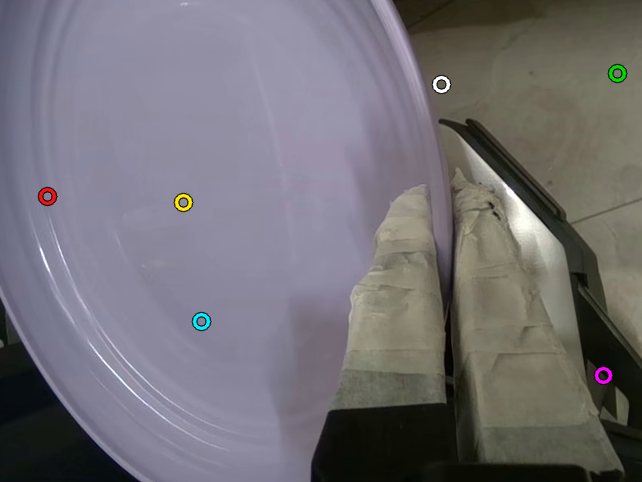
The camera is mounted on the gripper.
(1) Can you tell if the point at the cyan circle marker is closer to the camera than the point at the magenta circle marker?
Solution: yes
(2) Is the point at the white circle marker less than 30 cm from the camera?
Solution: no
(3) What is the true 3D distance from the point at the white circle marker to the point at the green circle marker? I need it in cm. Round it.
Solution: 22
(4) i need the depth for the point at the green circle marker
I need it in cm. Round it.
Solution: 57
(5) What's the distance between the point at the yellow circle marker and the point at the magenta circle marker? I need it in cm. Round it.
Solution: 40
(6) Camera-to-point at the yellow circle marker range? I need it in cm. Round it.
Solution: 20
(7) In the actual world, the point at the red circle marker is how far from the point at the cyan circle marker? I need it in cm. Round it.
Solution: 8
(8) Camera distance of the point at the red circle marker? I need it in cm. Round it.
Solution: 22
